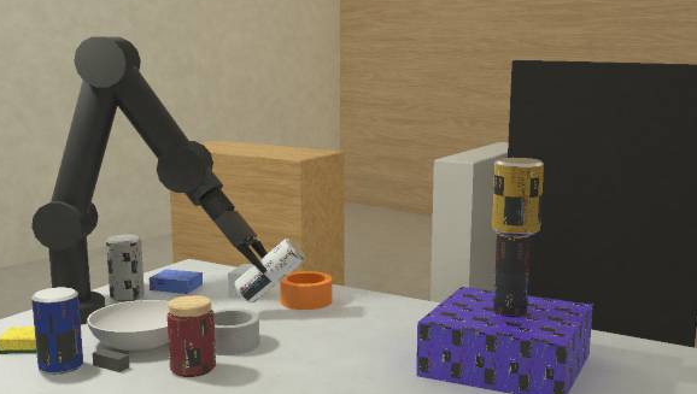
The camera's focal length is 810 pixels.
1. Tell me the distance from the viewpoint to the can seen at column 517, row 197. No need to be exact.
Close to 4 ft.
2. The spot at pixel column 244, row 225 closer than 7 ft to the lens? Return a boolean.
True
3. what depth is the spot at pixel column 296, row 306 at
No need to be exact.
Its depth is about 5 ft.
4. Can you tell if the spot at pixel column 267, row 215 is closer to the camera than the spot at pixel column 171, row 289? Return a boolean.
False
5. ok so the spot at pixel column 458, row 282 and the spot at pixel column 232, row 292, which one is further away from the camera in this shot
That's the spot at pixel column 458, row 282.
